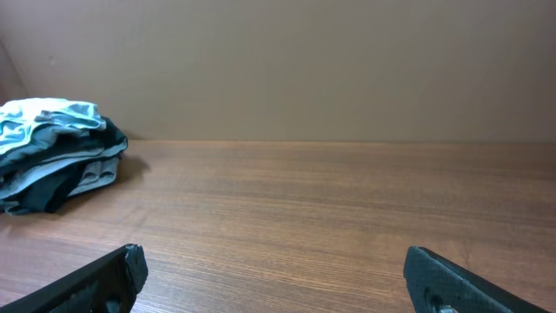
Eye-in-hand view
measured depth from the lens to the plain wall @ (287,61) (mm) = 565
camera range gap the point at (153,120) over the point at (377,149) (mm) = 190
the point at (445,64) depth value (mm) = 486
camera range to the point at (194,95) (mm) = 671
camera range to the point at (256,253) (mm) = 350
